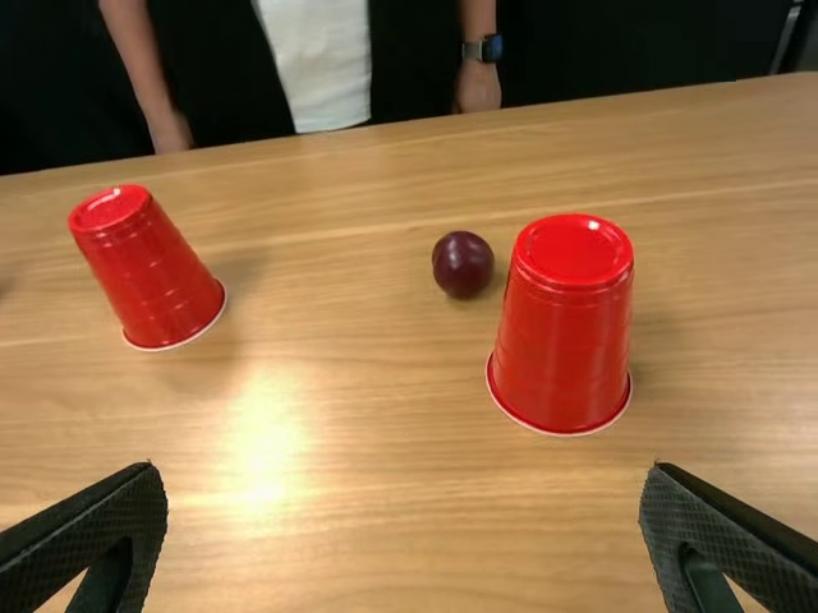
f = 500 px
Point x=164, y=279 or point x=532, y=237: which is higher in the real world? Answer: point x=532, y=237
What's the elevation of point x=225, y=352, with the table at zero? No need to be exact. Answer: 0 cm
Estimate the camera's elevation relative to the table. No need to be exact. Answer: 29 cm
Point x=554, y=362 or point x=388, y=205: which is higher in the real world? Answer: point x=554, y=362
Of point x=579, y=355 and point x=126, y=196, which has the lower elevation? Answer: point x=579, y=355
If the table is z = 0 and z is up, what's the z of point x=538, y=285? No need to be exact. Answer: 11 cm
